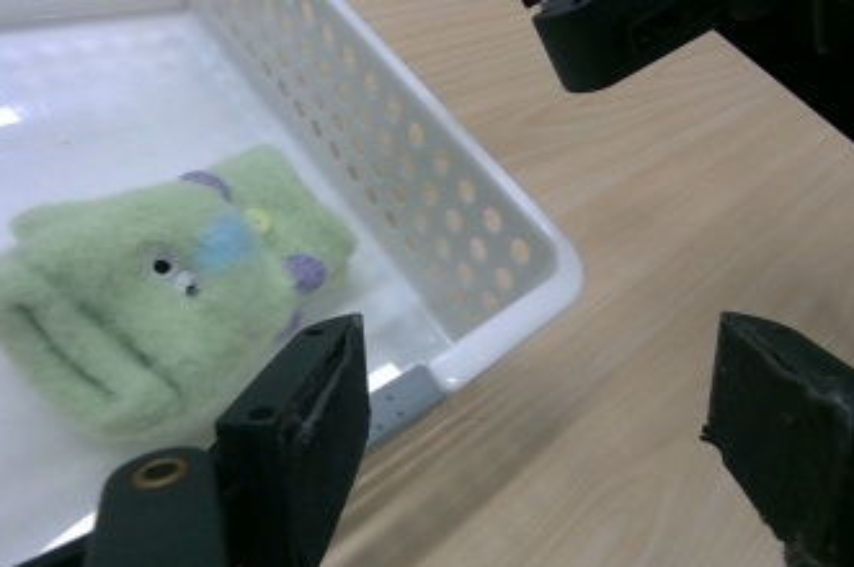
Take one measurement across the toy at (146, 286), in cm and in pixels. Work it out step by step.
True size ≈ 11.1 cm
Endpoints: (37, 388), (283, 160)
Size in pixels = √((283 - 37)² + (388 - 160)²) = 335 px
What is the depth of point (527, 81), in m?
0.37
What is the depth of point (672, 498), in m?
0.23
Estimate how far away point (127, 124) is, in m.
0.25
